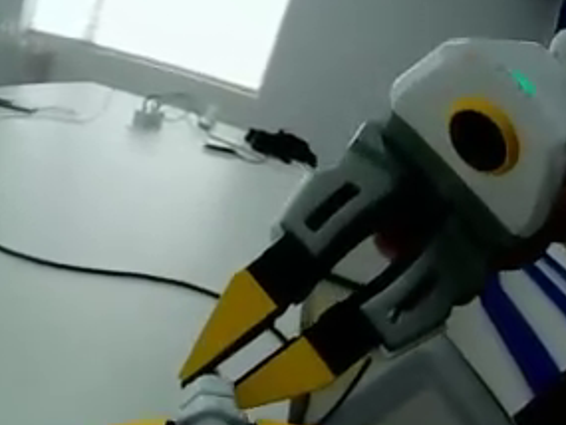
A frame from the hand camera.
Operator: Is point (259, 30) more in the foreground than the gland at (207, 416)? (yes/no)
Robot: No
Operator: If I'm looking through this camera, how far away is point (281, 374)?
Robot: Approximately 14.7 centimeters
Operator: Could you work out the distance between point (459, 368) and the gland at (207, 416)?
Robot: Approximately 25.5 centimeters
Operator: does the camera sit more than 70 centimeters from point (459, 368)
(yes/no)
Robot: No
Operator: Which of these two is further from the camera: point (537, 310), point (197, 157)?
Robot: Point (537, 310)
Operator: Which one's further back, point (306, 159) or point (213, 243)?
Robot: Point (306, 159)
